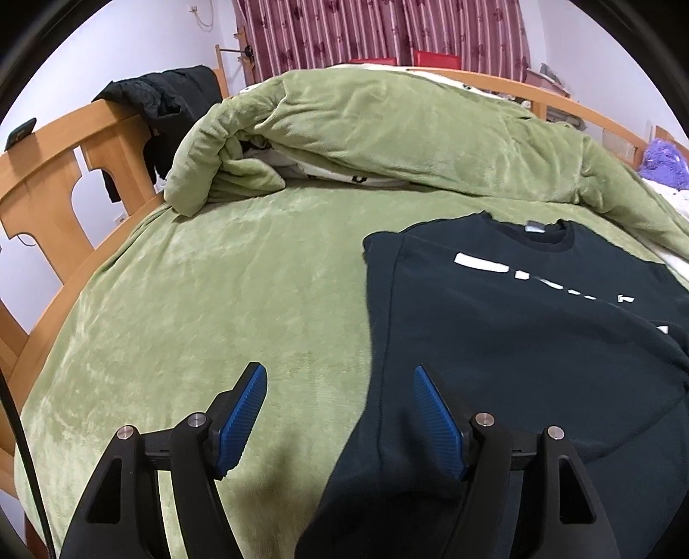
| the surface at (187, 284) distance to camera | 322mm |
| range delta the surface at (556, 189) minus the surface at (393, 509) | 248mm |
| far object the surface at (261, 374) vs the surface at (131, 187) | the surface at (131, 187) |
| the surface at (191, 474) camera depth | 50mm |
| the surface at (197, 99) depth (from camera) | 459mm |
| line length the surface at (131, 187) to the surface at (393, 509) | 767mm |
